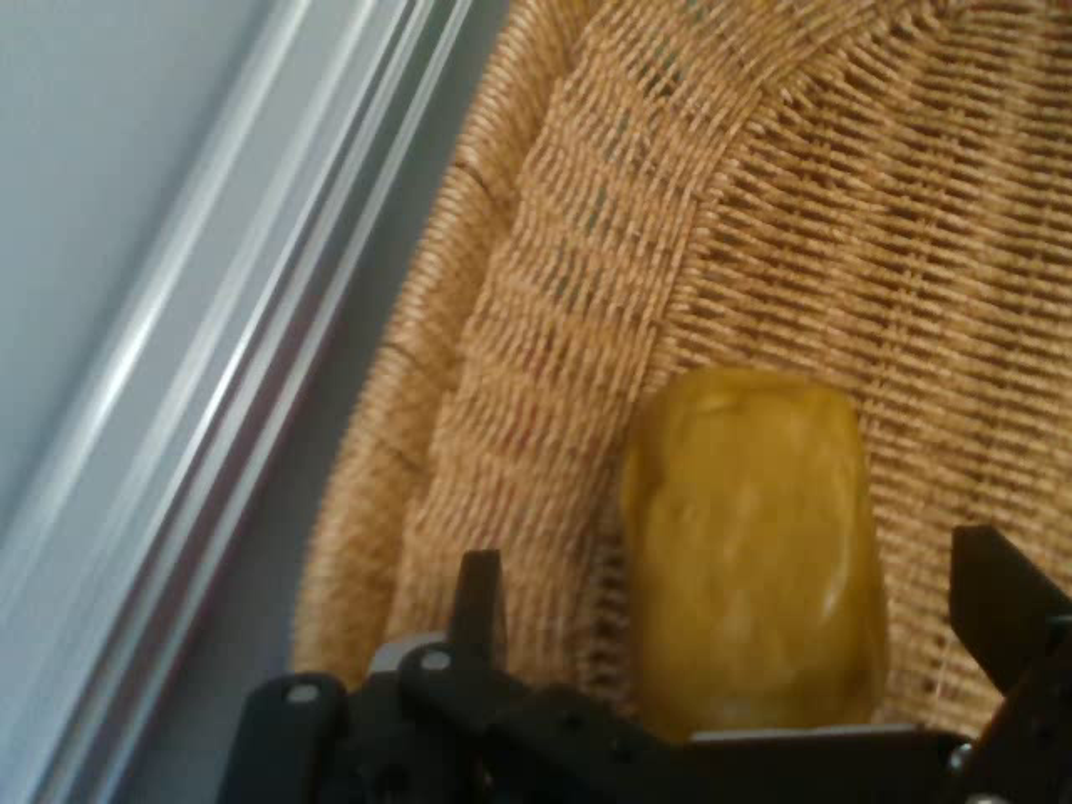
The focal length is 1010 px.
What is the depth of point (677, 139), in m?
0.29
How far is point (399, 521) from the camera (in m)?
0.24
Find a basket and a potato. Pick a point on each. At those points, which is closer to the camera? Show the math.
Basket: pixel (553, 302), depth ~ 27.0 cm
Potato: pixel (754, 543), depth ~ 21.6 cm
Depths: 21.6 < 27.0
Closer to the camera: potato
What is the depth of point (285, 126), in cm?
35.9
